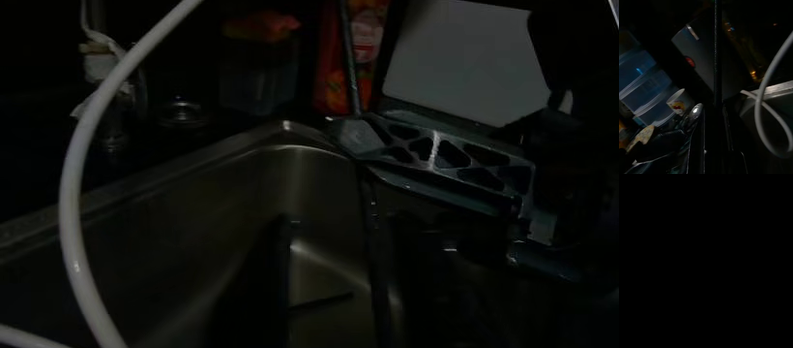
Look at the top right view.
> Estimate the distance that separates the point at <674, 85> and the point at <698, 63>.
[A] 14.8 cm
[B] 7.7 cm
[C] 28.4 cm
[C]
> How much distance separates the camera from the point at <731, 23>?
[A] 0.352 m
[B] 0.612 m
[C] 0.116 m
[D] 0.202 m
[A]
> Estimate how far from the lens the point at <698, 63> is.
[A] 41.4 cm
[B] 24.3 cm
[A]
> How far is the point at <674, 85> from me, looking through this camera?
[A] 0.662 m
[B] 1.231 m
[A]
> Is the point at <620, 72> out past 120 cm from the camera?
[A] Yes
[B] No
[B]
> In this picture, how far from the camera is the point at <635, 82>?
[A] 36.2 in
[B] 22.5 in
[B]
